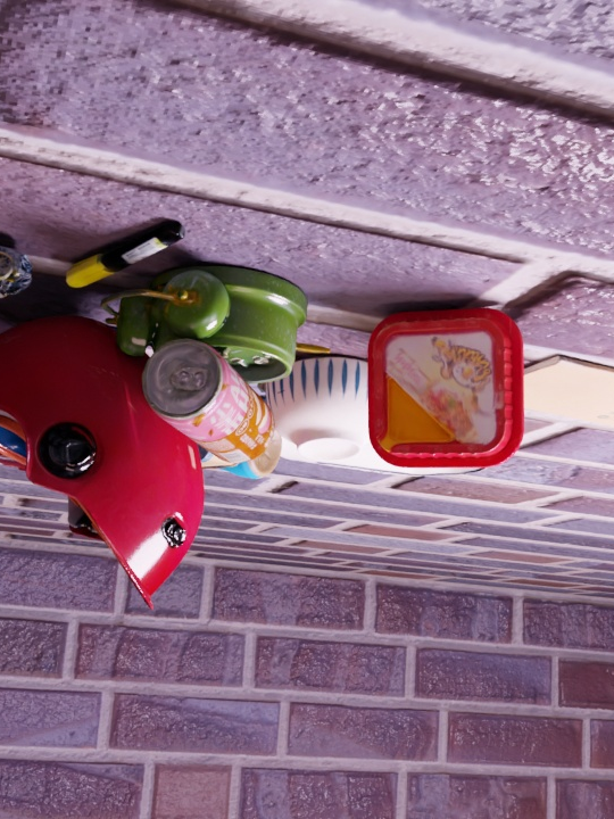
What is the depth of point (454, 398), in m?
0.746
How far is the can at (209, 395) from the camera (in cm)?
74.5
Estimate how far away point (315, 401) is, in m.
0.907
